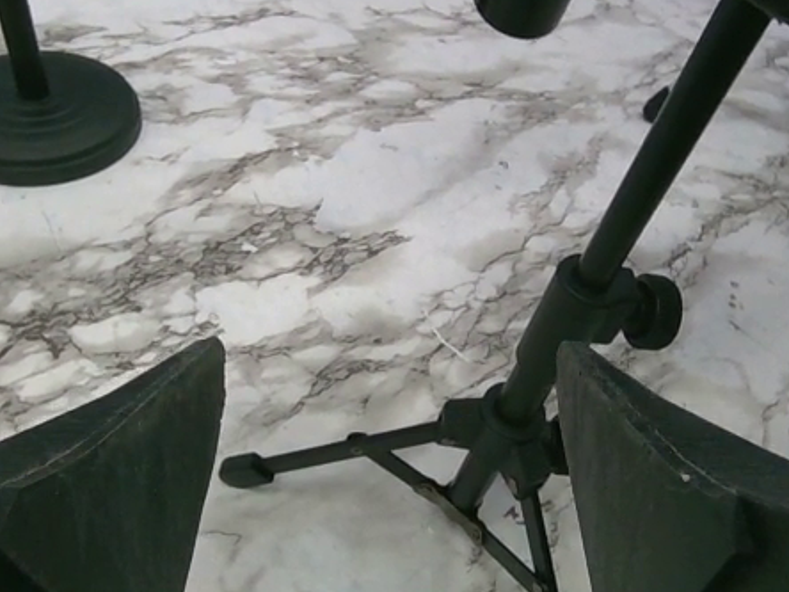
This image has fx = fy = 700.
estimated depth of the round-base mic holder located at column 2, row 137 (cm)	38
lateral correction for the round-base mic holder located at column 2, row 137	left
